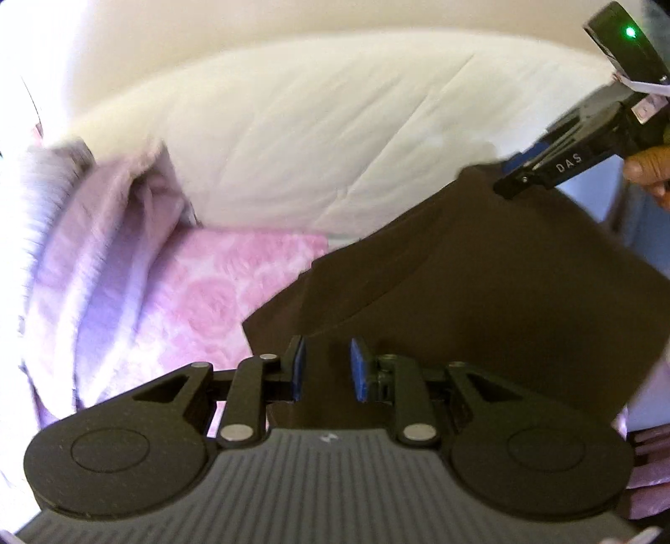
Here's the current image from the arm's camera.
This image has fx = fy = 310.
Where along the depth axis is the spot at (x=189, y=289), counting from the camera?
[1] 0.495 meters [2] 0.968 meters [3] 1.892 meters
[1]
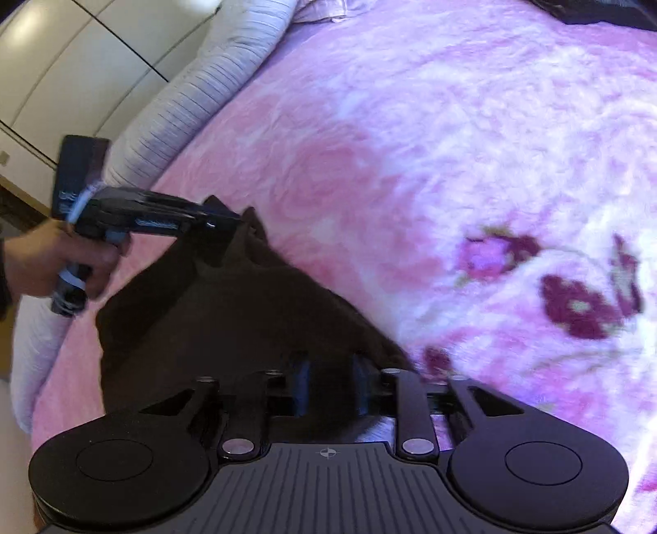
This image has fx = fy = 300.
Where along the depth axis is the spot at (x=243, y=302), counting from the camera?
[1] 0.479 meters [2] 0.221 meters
[2]
